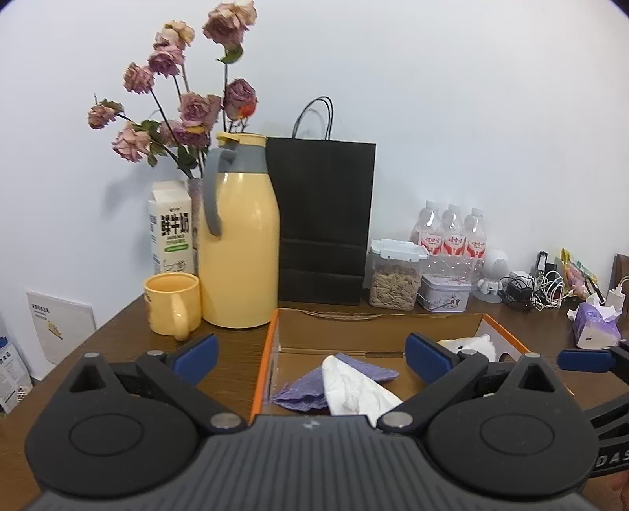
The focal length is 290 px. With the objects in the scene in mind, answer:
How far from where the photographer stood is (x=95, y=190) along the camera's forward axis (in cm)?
65.3

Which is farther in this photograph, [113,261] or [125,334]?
[113,261]

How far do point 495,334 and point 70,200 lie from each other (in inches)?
43.22

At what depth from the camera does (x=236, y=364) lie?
0.37m

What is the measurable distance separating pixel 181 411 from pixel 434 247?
2.139 feet

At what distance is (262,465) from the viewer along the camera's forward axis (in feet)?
0.15

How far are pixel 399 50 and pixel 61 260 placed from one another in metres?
1.17

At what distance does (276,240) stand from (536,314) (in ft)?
2.13

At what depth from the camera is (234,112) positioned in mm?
432

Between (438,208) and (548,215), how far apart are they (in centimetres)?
38.4

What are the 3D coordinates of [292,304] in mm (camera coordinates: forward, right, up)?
(585, -41, -83)

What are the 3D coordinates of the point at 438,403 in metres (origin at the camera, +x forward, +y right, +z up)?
(0.064, 0.032, -0.036)

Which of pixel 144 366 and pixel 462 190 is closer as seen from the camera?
pixel 144 366

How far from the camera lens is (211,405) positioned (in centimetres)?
6.4

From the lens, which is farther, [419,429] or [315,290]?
[315,290]

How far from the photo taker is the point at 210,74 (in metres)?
0.58

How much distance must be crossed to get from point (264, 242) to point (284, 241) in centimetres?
12.4

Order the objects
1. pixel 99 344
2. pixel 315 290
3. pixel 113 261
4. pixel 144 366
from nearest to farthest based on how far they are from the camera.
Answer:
pixel 144 366
pixel 99 344
pixel 315 290
pixel 113 261

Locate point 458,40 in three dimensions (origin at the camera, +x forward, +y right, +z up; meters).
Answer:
(0.530, 0.382, 0.582)

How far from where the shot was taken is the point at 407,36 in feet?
1.77

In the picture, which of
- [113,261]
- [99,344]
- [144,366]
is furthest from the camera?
[113,261]

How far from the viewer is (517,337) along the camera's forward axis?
1.519 ft

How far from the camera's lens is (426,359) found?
114mm
